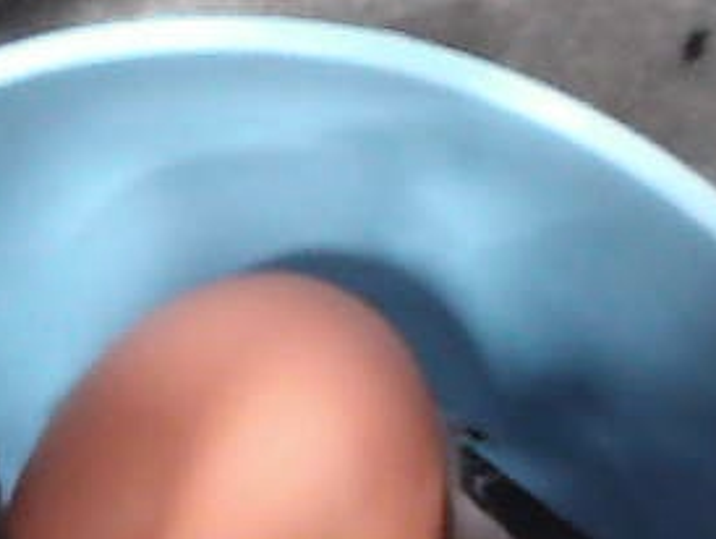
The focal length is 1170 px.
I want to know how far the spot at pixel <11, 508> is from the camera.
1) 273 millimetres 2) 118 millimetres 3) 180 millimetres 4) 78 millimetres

2) 118 millimetres

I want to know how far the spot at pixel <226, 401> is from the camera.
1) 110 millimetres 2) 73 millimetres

1) 110 millimetres

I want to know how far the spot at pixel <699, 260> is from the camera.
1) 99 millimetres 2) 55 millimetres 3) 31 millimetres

1) 99 millimetres

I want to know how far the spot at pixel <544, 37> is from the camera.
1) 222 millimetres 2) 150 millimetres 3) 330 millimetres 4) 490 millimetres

2) 150 millimetres

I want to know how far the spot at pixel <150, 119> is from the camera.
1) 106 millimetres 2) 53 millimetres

1) 106 millimetres

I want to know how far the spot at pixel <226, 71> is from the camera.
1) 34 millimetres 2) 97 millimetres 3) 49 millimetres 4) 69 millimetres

2) 97 millimetres

